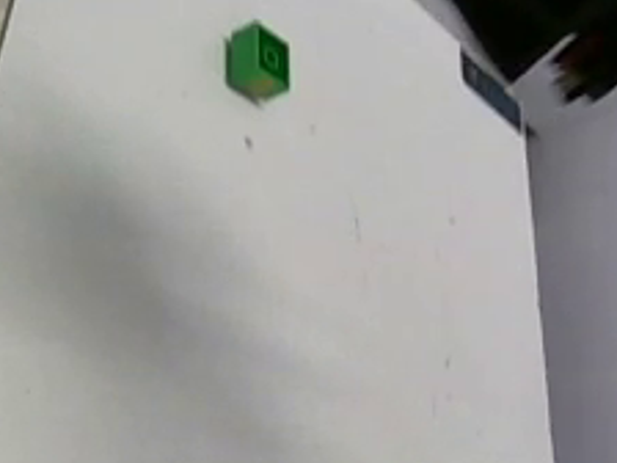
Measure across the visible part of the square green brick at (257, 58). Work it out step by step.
Real size ≈ 4.3 cm
Opposite edges: (257, 23), (257, 100)
Size in the image = 100 − 23 = 77 px
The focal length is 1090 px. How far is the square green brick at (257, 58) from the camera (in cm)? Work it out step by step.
Depth = focal length × real size ÷ size in the image = 1090 × 4.3 ÷ 77 = 60.9 cm
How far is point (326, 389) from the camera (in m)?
0.640
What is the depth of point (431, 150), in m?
0.805
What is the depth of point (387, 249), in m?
0.725
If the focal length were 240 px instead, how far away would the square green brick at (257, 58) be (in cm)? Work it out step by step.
Depth = focal length × real size ÷ size in the image = 240 × 4.3 ÷ 77 = 13.4 cm
